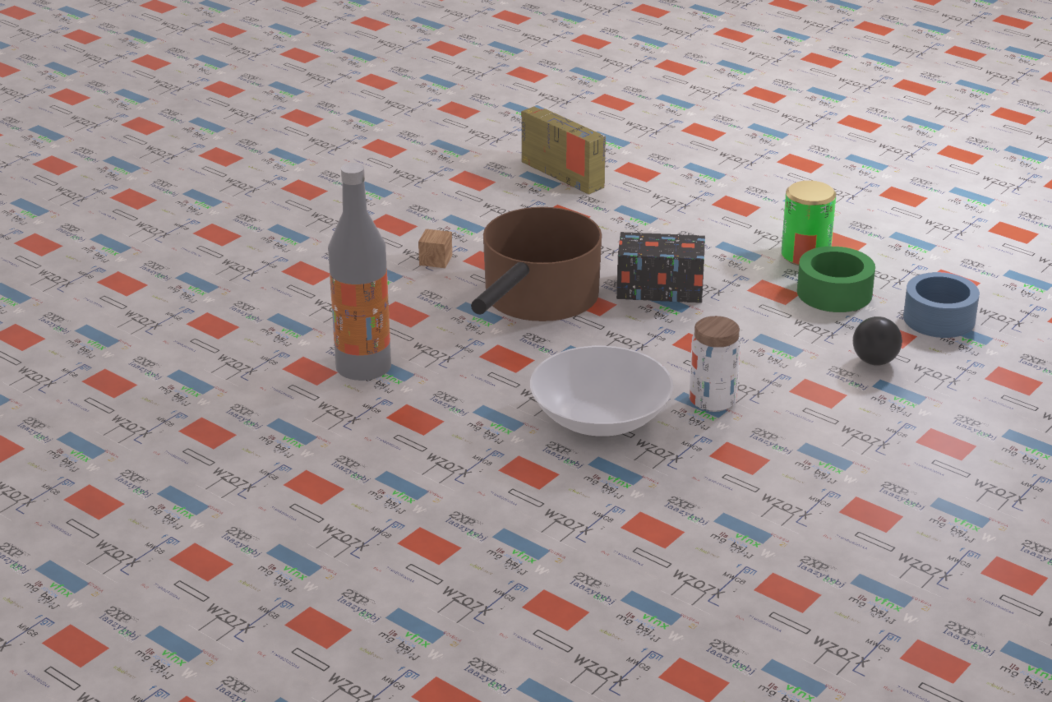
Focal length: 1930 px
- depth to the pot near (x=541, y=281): 270 cm
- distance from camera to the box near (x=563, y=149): 307 cm
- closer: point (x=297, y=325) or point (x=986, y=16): Point (x=297, y=325)
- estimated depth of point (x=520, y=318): 274 cm
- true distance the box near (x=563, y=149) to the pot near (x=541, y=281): 43 cm
